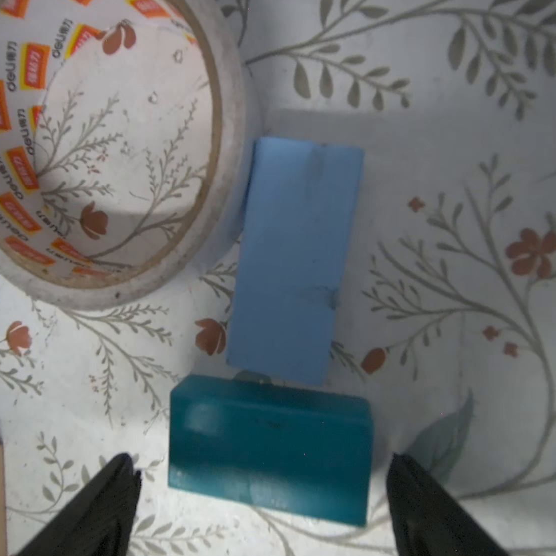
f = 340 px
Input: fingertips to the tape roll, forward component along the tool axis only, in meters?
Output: 0.059 meters
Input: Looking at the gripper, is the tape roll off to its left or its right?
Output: left
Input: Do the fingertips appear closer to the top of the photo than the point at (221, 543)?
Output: yes
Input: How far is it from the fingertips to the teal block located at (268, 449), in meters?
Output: 0.006 meters
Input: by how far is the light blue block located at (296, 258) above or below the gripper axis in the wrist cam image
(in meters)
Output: 0.053 meters up
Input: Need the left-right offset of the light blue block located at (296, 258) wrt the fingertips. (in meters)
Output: 0.007 meters to the right
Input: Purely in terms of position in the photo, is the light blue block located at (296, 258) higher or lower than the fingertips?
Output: higher
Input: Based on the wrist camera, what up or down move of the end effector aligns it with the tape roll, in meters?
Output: 0.071 meters up
